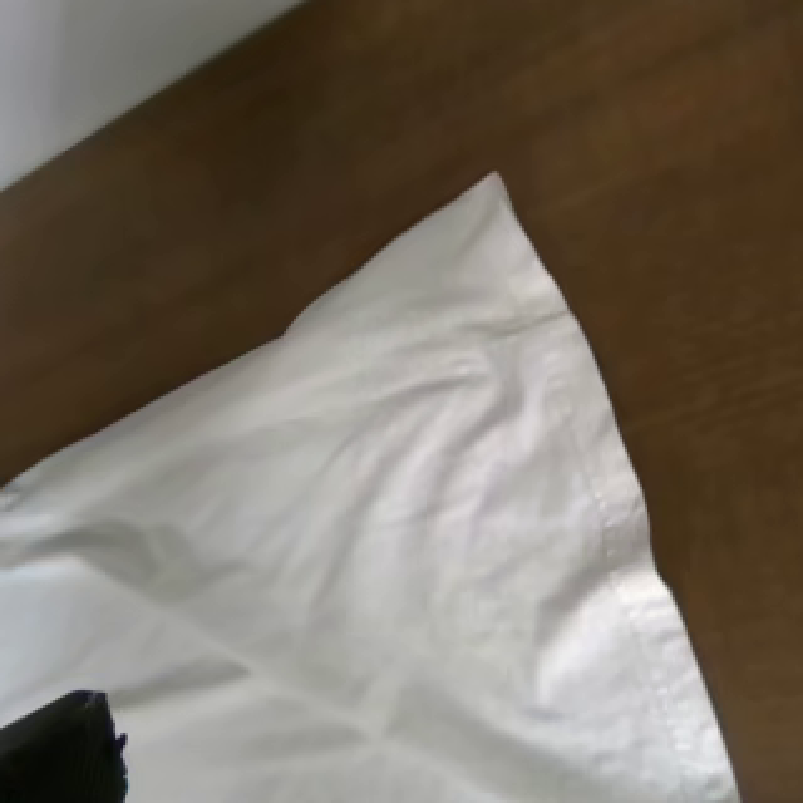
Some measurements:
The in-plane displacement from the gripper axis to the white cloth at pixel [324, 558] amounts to 8.2 centimeters left and 13.4 centimeters down.
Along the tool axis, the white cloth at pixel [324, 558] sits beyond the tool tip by 24.4 centimeters.
